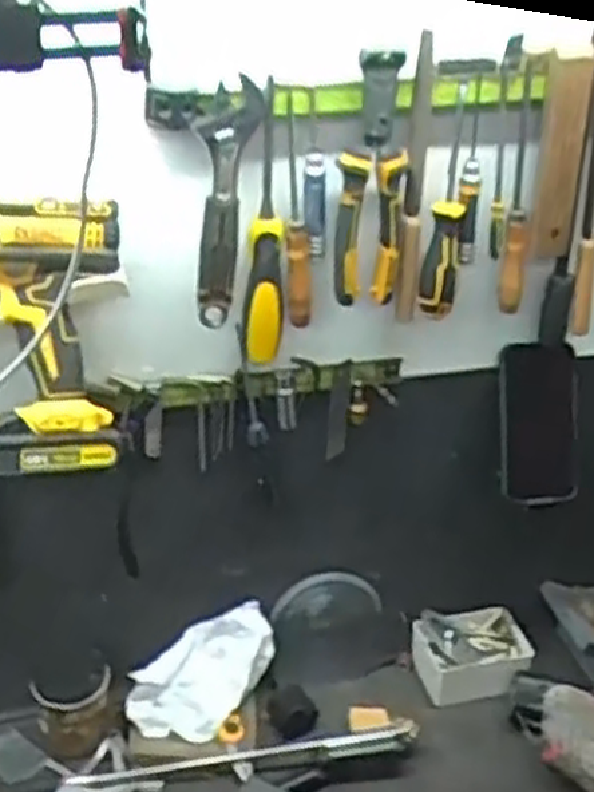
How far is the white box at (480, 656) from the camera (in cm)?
107.2
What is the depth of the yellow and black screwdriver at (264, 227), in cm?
85.5
